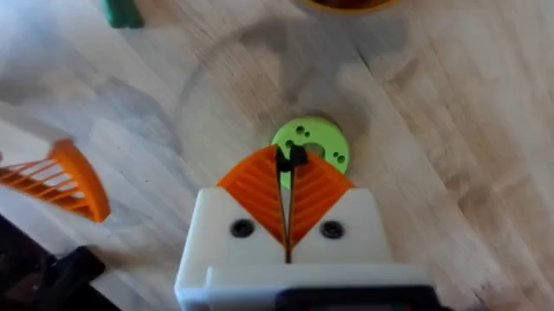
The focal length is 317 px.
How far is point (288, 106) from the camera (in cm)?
35.5
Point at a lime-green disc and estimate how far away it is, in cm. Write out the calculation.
Pixel: (322, 143)
Opposite edges: (279, 131), (348, 149)
Apparent size = sqrt((348 - 279)^2 + (149 - 131)^2) = 71 px
Actual size: about 8.0 cm
Depth = focal length * actual size / apparent size = 317 * 8.0 / 71 = 35.7 cm
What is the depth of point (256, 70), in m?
0.342
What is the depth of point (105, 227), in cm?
39.1
